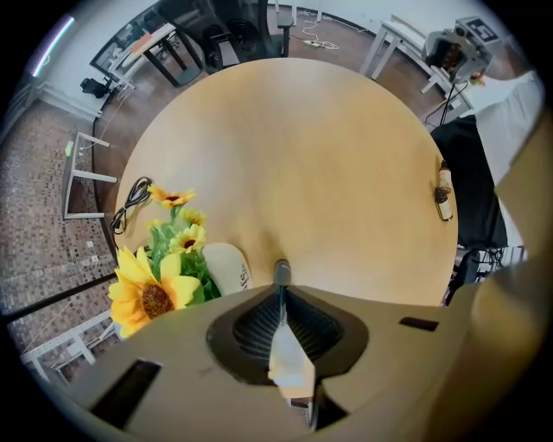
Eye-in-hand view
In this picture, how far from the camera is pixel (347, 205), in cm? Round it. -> Roughly 20 centimeters
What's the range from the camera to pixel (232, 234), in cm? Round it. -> Roughly 21 centimeters
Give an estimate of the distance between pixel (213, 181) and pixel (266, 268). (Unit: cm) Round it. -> Roughly 17 centimeters
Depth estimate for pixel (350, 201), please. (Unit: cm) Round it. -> Roughly 20 centimeters
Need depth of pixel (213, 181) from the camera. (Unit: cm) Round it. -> Roughly 21 centimeters
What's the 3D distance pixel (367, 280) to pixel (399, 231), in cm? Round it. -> Roughly 11 centimeters
